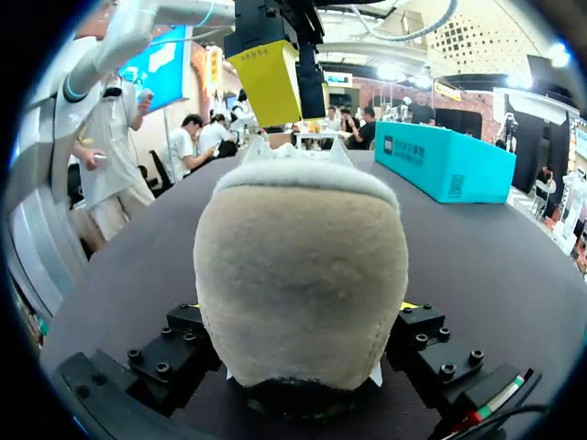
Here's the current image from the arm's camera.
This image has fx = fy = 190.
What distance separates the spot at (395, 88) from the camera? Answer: 4.156 m
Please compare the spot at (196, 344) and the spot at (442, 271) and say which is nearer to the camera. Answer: The spot at (196, 344)
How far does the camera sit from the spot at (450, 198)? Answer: 0.298 m
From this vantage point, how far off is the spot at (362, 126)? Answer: 2.605 m
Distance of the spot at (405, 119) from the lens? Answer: 3.558 m
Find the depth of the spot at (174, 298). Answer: 0.144 m
